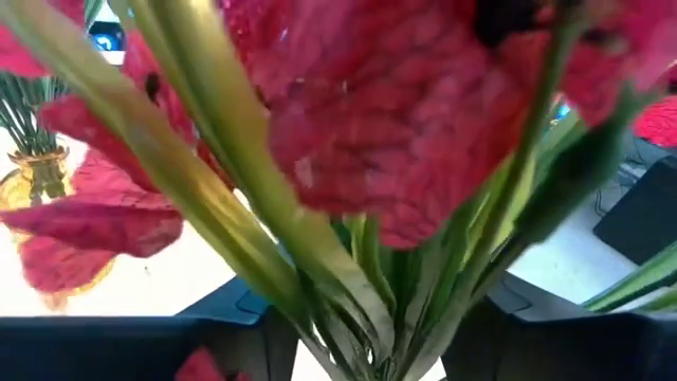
How far is the yellow vase at (36,183) from the end effector fingertips (cm)? Roughly is fine. Answer in JSON. -> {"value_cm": 26}
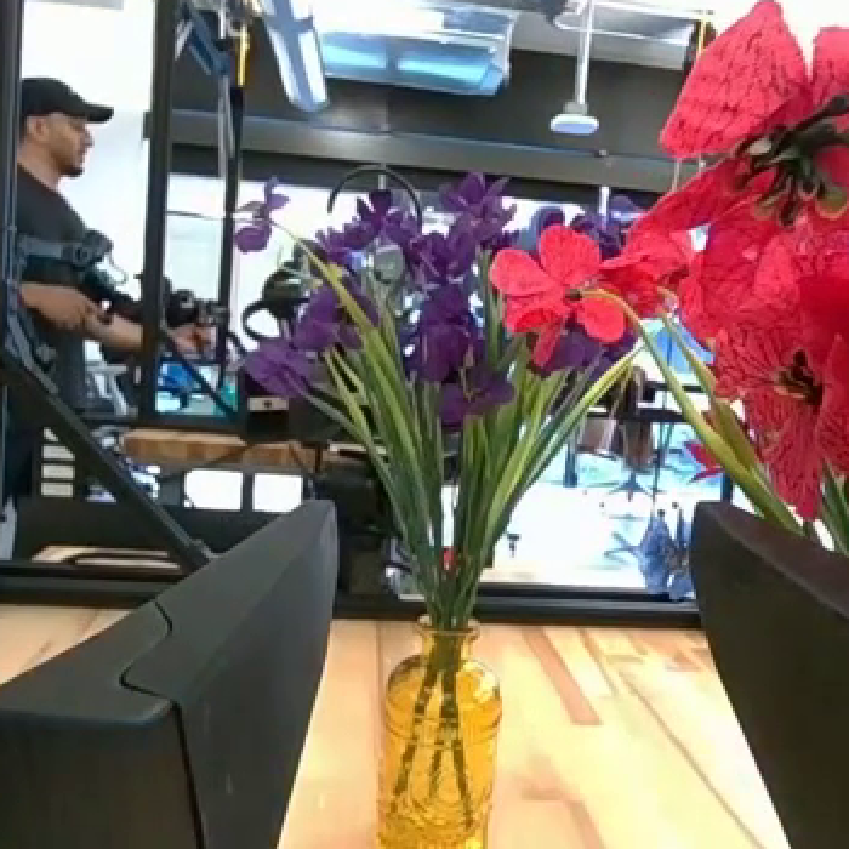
How far is the yellow vase from the end effector fingertips (cm)? Roughly is fine. Answer in JSON. -> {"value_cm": 33}
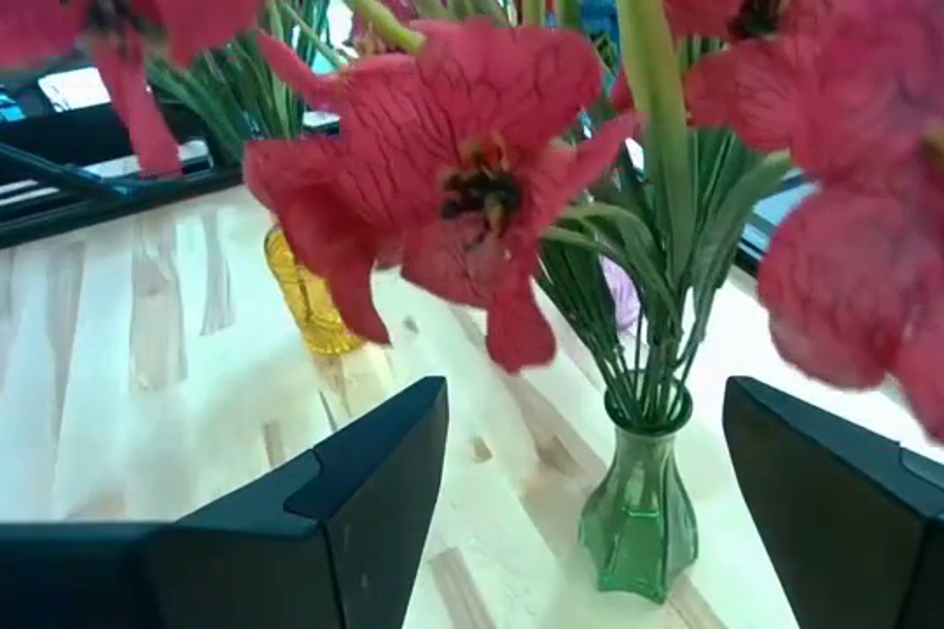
How far is the green vase at (640,539) from the end effector fingertips (cm)? Roughly is fine. Answer in JSON. -> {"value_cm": 19}
